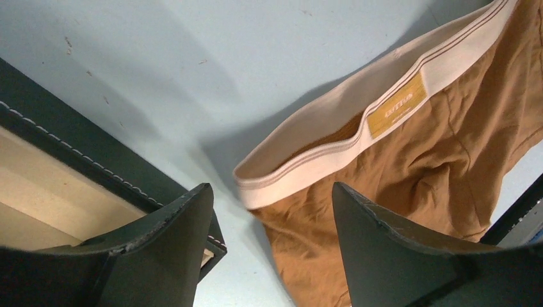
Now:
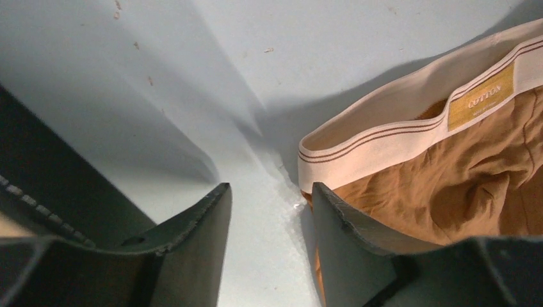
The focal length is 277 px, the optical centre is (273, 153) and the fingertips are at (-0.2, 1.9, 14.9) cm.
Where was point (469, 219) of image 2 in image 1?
[413, 211]
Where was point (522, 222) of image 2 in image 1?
[471, 208]
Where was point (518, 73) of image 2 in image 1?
[427, 79]
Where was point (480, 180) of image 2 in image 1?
[423, 174]
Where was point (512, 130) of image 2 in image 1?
[436, 126]
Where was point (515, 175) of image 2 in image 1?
[454, 165]
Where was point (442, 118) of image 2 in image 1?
[361, 132]
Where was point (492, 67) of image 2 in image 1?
[399, 79]
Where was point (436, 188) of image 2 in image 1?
[379, 188]
